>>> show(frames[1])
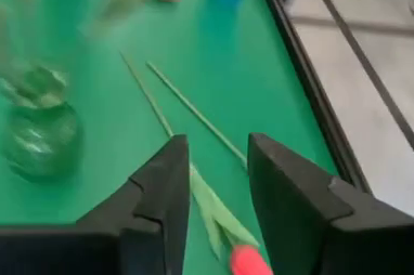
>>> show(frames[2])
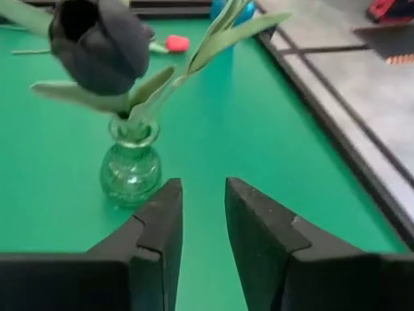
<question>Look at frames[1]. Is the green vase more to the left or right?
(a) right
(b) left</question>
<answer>b</answer>
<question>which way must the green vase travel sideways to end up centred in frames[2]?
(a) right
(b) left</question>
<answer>a</answer>
